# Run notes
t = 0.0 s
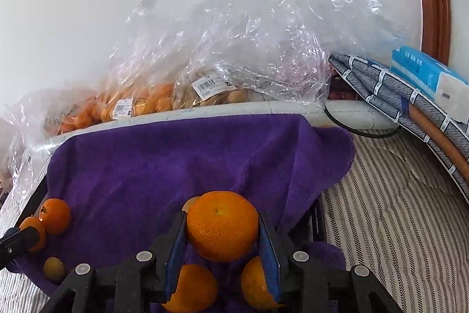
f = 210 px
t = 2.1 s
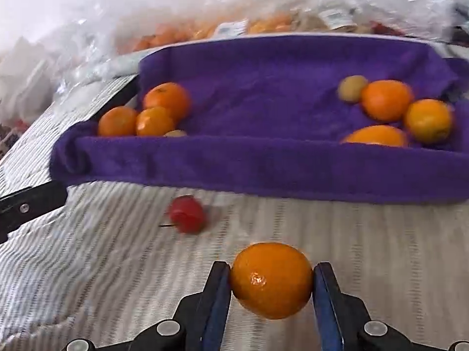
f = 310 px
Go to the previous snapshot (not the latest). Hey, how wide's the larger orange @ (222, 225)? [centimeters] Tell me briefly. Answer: Just about 3.7 cm.
